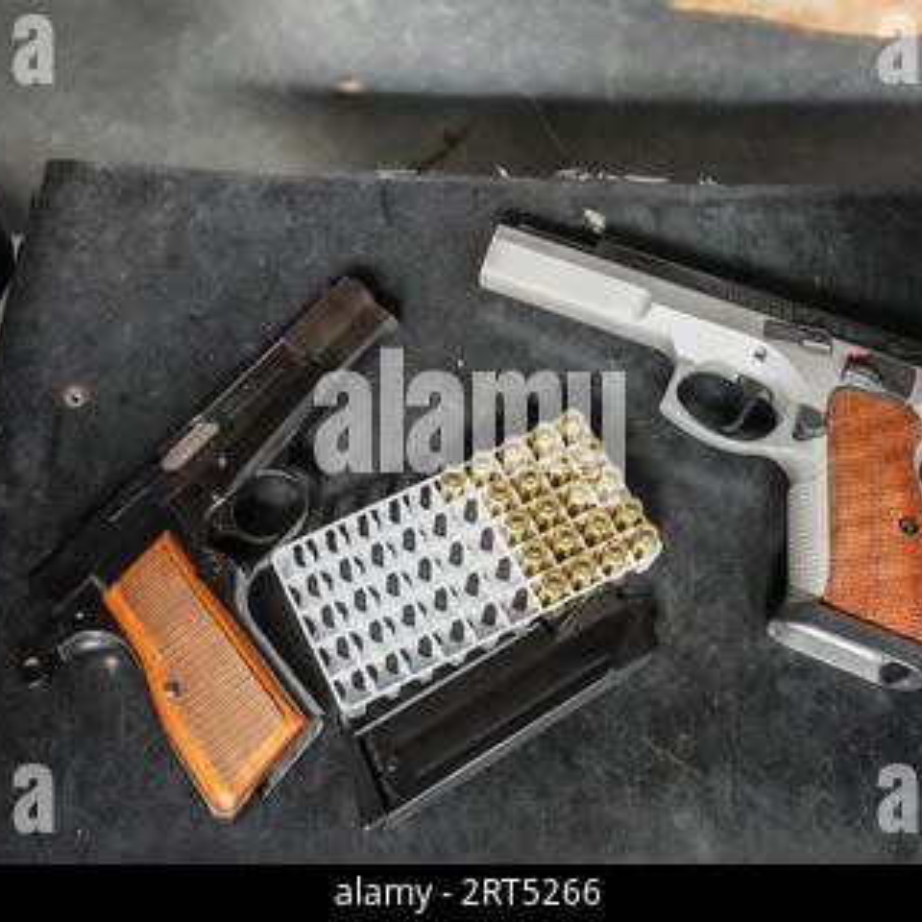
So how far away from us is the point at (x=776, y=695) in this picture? 54.8 centimetres
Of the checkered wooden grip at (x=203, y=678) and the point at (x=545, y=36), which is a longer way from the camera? the point at (x=545, y=36)
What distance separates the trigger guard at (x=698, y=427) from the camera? 57.2 centimetres
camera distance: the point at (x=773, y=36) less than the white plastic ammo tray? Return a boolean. false
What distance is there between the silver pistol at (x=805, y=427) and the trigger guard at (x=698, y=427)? 3.9 centimetres
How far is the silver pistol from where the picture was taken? 55.7 centimetres
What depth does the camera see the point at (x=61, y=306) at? 60.6 centimetres
